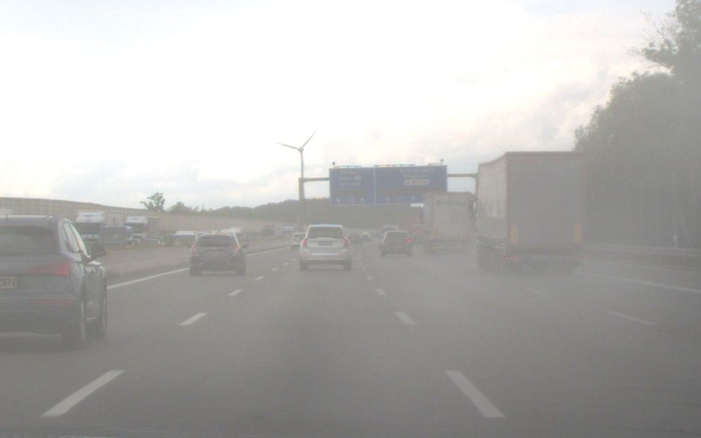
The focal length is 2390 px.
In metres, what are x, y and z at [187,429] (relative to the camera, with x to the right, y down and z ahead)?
(-1.24, 1.58, 18.06)

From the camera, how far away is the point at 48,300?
2679 centimetres

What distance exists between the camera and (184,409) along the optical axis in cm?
1966

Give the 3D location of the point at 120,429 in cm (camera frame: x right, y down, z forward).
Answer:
(-175, 159, 1813)

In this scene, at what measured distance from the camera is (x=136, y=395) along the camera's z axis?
21514 millimetres

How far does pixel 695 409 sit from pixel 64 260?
948 cm

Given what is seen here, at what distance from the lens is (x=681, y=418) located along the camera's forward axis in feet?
62.1

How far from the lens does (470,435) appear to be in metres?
17.5

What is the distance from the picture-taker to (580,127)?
249 ft

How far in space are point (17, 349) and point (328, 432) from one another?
961cm

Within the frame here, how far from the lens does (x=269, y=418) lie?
18.9 m

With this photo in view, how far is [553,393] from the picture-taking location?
22.0 metres

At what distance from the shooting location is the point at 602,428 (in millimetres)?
18136

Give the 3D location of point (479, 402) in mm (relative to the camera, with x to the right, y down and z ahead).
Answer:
(1130, 1586, 20753)
